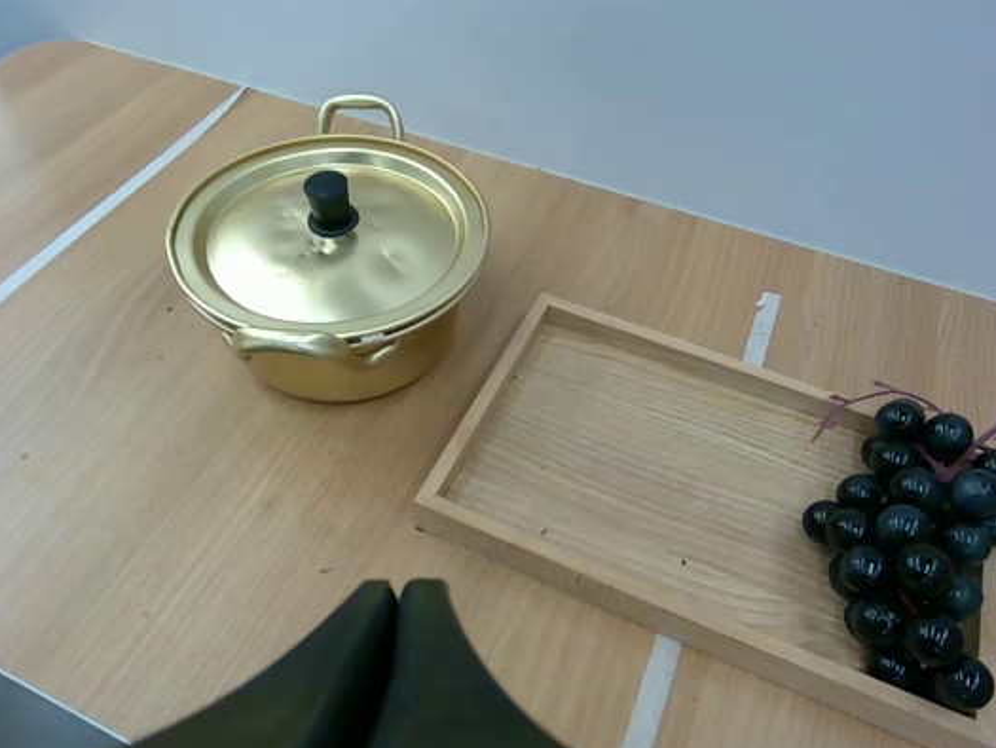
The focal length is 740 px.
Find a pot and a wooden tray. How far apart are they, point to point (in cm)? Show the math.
Pot: at (331, 249), depth ≈ 38.0 cm
Wooden tray: at (634, 467), depth ≈ 38.3 cm
Difference in the image plane ≈ 19.4 cm
Depth difference = 38.3 − 38.0 = 0.3 cm
Distance = √(difference in the image plane² + depth difference²) = √(19.4² + 0.3²) = 19.4 cm
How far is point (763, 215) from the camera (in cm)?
50.6
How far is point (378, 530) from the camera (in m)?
0.367
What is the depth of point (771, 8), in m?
0.408
